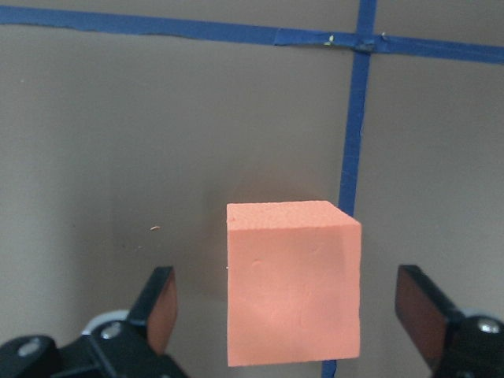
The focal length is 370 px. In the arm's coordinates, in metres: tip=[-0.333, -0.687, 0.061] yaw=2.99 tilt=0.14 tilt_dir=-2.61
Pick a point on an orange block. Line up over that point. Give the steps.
Orange block: at (293, 284)
Going straight down, the gripper lands at: (284, 277)
Gap right in the image ≈ 0.004 m
Gap up in the image ≈ -0.004 m
Image right, in the arm's axes = (cos(yaw), sin(yaw)) = (cos(2.99), sin(2.99)) = (-0.989, 0.151)
Image up, in the arm's axes = (-sin(yaw), cos(yaw)) = (-0.151, -0.989)
Move = gap right * image right + gap up * image up = 0.004 * (-0.989, 0.151) + (-0.004) * (-0.151, -0.989) = (-0.003, 0.005) m
Goal = tip + move = (-0.333, -0.687) + (-0.003, 0.005) = (-0.336, -0.682) m
Distance to move = sqrt((-0.003)^2 + 0.005^2) = 0.006 m
Lined up to begin with (within 0.02 m)? 0.006 < 0.02, so yes
